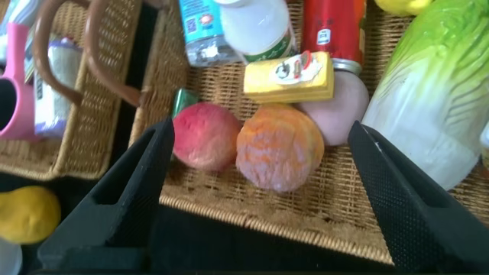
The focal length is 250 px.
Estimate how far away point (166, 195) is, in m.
0.23
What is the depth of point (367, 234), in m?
0.21
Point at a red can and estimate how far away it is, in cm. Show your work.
Location: (333, 31)
Edge pixels: (302, 34), (363, 37)
Size in pixels = sqrt((363 - 302)^2 + (37 - 34)^2) = 61 px
Physical size ≈ 5.1 cm
Depth = focal length * physical size / size in pixels = 250 * 5.1 / 61 = 20.9 cm
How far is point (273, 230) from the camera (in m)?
0.19
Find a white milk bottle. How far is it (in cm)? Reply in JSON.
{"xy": [255, 19], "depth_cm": 16.1}
